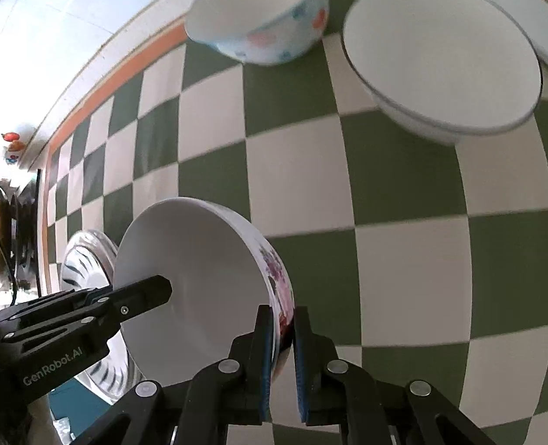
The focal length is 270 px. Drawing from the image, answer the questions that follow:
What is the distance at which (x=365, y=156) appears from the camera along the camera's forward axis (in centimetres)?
16.6

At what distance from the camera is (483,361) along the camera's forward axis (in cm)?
12.0

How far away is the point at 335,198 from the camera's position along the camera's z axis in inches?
6.85

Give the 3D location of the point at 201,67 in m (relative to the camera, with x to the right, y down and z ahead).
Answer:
(-0.075, -0.161, 0.237)

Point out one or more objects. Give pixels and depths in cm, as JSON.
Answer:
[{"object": "bowl", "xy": [85, 254], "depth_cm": 25.6}]

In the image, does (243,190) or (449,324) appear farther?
(243,190)

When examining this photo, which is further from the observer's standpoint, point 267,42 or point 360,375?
point 267,42

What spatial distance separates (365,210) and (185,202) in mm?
108

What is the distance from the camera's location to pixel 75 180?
35.3cm

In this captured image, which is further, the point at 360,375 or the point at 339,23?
the point at 339,23

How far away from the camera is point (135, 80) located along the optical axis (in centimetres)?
29.2

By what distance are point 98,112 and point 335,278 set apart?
418mm

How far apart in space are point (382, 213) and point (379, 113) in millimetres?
69

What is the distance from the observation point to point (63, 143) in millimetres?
406

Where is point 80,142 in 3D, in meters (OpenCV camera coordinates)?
(-0.330, -0.145, 0.358)

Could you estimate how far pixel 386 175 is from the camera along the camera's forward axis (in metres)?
0.16

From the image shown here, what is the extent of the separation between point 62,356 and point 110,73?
1.434ft

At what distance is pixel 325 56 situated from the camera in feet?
0.59
